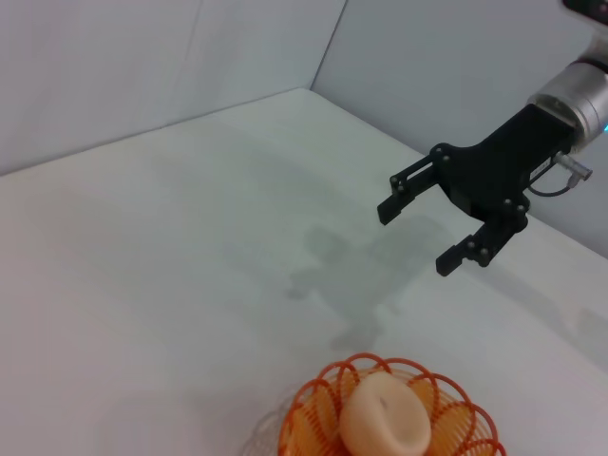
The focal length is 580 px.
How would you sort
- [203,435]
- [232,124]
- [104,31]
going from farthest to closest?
1. [232,124]
2. [104,31]
3. [203,435]

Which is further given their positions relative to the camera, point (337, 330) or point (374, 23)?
point (374, 23)

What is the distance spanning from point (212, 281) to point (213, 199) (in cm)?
13.1

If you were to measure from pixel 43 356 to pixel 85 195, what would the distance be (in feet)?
0.629

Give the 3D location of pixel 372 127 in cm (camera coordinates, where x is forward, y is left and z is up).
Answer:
(97.7, -12.7, 17.4)

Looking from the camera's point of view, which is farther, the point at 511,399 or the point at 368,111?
the point at 368,111

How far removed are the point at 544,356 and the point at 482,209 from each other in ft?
0.836

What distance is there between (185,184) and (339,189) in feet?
0.707

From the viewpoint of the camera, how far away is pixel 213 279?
1.636ft

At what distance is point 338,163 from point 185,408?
48.5 centimetres

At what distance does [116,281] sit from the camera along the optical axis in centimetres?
45.3

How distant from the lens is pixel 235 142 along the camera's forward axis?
730mm

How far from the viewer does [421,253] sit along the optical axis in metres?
0.683

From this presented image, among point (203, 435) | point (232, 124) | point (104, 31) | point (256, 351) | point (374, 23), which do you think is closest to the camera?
point (203, 435)

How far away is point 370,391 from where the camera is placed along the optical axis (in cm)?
39.3

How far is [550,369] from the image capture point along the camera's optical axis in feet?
1.941

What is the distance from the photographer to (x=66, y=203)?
0.506 meters

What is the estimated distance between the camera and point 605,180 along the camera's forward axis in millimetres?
853

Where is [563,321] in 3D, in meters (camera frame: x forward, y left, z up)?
(0.683, -0.311, -0.106)

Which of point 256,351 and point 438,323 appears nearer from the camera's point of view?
point 256,351

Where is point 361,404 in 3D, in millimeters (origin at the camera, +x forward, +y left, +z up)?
(387, -42, -116)

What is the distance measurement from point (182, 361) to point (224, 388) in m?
0.036

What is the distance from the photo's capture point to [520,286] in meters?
0.713
